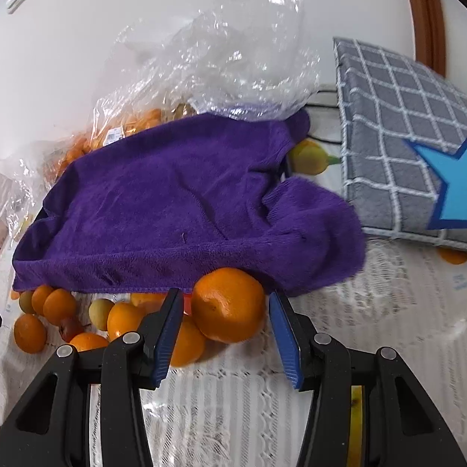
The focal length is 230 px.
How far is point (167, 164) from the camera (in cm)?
26.2
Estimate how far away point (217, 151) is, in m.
0.250
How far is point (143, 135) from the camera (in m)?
0.282
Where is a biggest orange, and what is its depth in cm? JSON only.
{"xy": [228, 299], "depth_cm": 11.2}
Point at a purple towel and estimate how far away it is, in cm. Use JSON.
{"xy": [178, 201], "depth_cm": 21.3}
